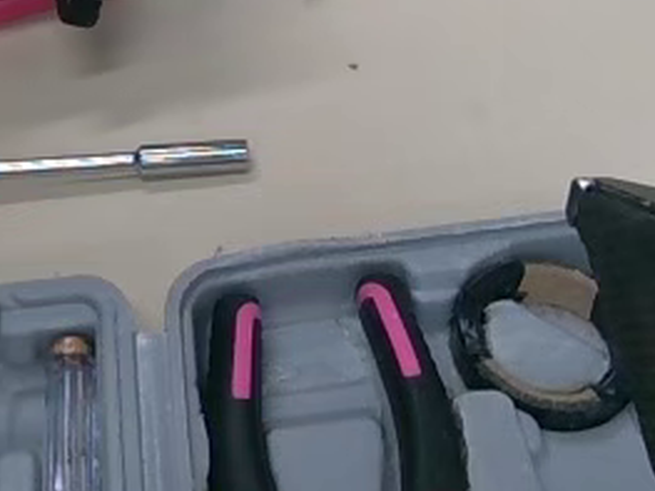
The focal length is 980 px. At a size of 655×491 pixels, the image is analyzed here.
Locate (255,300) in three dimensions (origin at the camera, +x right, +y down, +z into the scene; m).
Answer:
(-0.019, 0.014, 0.249)

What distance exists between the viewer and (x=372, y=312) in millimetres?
246

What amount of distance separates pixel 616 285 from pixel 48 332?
17.8 cm

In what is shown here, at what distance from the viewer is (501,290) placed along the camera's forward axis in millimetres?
255

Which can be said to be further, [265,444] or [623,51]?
[623,51]

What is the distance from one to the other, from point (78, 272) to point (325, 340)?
7.6 cm

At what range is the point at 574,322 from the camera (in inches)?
10.11

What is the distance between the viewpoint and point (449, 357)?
253 millimetres

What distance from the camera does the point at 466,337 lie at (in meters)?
0.245

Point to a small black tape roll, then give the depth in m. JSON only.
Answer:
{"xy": [536, 337], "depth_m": 0.253}

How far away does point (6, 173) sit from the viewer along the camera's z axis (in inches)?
11.66

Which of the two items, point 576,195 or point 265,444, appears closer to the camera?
point 576,195

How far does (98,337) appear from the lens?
0.245 metres

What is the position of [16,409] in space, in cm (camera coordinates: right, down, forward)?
(-7.8, 4.2, 24.2)

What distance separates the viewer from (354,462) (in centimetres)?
23.7

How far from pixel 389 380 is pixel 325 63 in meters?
0.140

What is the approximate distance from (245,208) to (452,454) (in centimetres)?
10.6

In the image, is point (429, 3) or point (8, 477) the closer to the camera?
point (8, 477)
